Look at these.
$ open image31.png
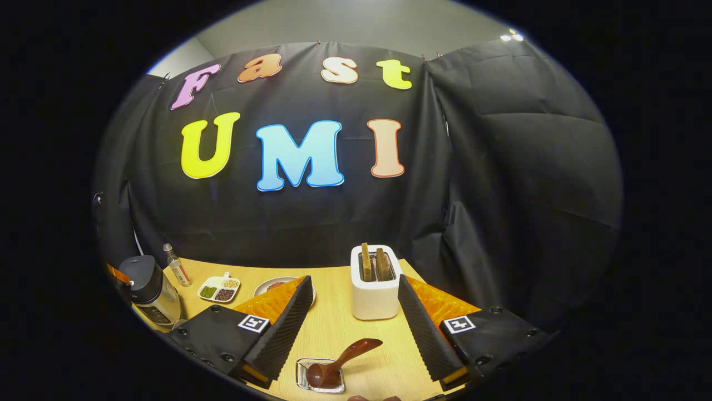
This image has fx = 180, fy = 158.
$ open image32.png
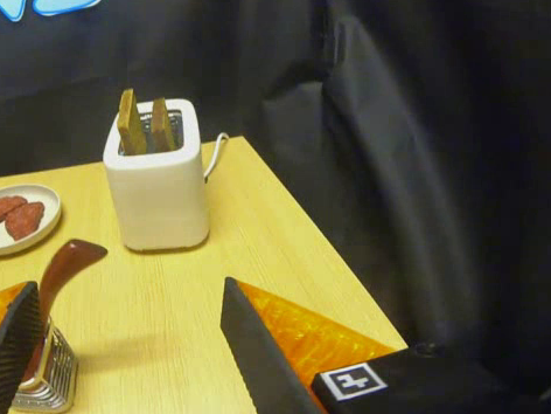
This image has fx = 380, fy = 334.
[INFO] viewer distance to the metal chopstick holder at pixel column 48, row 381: 9.5 in
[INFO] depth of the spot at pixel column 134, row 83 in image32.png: 29.5 in
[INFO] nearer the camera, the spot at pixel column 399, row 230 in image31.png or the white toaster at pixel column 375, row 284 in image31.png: The white toaster at pixel column 375, row 284 in image31.png
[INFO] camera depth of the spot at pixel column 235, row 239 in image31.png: 25.2 in
